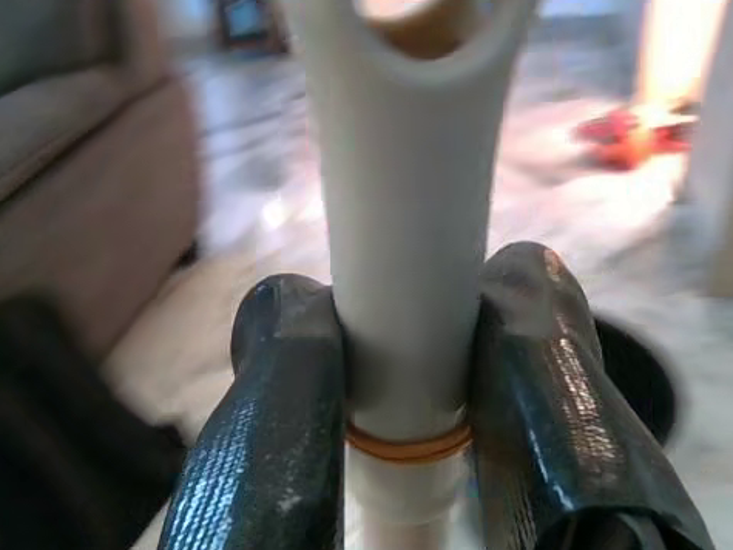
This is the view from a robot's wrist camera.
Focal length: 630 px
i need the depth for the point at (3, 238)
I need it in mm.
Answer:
889 millimeters
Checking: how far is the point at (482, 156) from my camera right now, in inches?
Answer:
2.8 inches
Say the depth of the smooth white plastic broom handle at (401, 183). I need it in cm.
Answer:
6.9 centimeters
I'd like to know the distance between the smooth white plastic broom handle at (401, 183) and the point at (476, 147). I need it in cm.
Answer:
0.9 centimeters
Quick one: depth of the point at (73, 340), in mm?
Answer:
930 millimeters
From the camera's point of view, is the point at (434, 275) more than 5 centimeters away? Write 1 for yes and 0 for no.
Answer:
1
